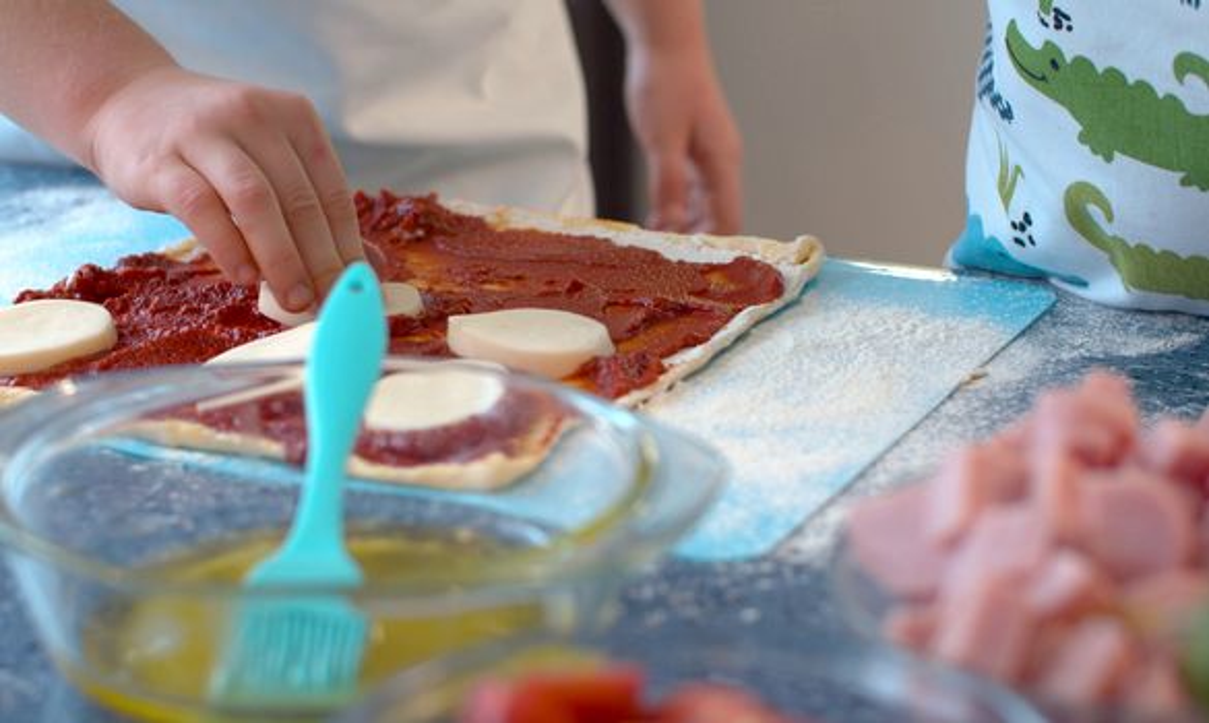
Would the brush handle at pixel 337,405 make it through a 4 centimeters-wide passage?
Yes
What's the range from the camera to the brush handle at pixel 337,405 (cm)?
Depth: 88.4 centimeters.
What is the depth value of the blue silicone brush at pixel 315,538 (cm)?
Somewhere near 88.0 centimeters.
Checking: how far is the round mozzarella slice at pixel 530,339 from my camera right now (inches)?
Its depth is about 46.7 inches.
